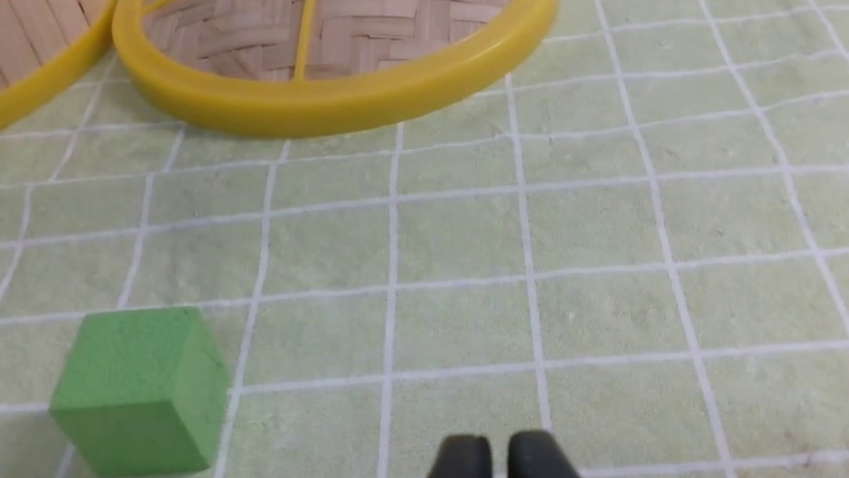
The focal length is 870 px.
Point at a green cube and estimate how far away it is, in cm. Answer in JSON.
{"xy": [137, 404], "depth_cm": 23.5}
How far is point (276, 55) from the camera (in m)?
0.384
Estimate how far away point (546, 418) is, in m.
0.259
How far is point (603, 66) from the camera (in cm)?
39.1
